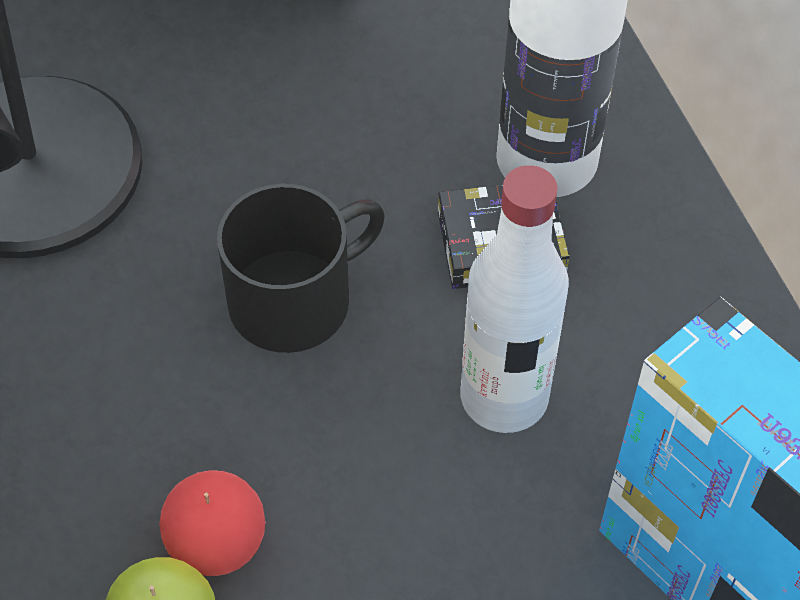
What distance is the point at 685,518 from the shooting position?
896 mm

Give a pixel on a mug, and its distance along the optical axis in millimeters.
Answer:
[287,253], 1115 millimeters

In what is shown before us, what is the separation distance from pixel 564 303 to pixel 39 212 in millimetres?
401

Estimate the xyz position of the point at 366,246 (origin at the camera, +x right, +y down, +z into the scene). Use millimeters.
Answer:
(-23, -37, 1095)

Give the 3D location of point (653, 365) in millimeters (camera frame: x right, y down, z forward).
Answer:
(133, 34, 821)

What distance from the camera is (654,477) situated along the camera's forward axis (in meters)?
0.90

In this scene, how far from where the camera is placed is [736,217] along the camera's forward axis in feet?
3.74

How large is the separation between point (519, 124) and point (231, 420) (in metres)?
0.29

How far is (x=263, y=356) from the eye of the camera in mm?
1073

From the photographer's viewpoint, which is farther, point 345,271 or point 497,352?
point 345,271

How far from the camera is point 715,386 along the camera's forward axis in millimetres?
815

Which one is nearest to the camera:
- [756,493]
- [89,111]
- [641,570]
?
[756,493]

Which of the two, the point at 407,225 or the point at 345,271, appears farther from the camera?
the point at 407,225

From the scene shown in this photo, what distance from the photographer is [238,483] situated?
3.164ft

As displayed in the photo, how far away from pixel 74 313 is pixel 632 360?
15.25 inches

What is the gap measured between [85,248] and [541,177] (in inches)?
15.60

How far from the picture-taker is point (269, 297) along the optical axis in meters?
1.02

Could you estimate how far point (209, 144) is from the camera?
1.17 meters
